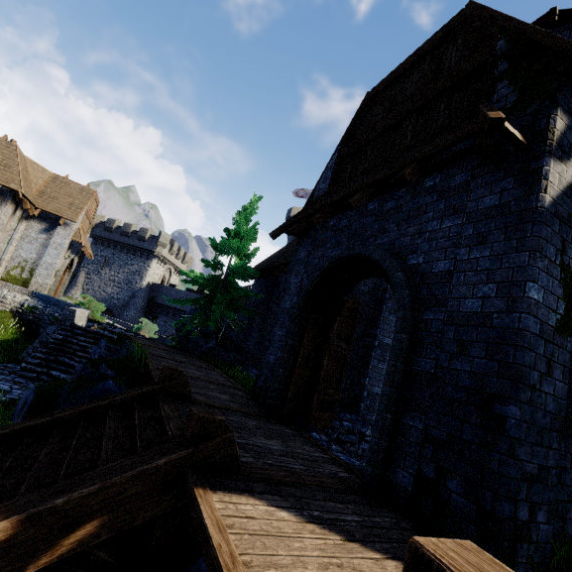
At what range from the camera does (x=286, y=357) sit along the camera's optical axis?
24.6 ft

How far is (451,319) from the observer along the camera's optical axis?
4.30 meters

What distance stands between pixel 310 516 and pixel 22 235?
25706 mm

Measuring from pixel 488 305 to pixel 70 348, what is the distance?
14690 mm

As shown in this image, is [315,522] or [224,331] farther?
[224,331]

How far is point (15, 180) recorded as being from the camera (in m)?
18.1

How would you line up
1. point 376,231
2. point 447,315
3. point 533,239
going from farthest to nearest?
point 376,231 → point 447,315 → point 533,239

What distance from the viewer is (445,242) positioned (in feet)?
16.0

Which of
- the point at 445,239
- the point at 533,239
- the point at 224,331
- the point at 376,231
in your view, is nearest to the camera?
the point at 533,239

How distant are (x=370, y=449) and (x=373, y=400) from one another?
208 inches

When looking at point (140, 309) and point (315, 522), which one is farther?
point (140, 309)

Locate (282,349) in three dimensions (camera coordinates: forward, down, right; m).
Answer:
(7.62, 1.52, -0.11)

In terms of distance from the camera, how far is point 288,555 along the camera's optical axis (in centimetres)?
246

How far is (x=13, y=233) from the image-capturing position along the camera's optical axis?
2019 centimetres

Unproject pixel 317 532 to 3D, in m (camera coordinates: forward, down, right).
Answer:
(2.93, 2.25, 0.28)

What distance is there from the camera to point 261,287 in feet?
65.0

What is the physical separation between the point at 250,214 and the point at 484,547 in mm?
16386

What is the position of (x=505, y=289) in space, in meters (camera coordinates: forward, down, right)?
(3.84, 0.04, 2.57)

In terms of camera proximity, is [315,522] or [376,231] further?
[376,231]

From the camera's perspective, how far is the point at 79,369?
821 cm

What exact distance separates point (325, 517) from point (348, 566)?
0.71 meters

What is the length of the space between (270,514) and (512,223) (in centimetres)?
428

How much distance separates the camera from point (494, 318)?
3.83 metres
